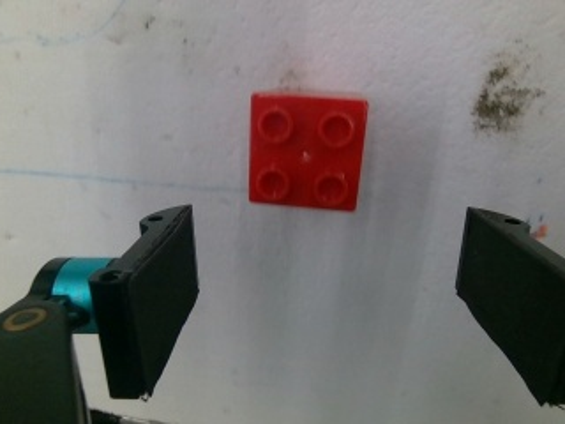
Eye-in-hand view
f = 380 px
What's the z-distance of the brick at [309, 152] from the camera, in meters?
0.107 meters

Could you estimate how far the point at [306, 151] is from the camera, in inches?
4.2 inches

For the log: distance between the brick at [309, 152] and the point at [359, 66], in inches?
1.8 inches

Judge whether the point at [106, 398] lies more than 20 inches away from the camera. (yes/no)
no

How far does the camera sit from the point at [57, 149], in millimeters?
158 millimeters

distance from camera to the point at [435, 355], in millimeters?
166 millimeters

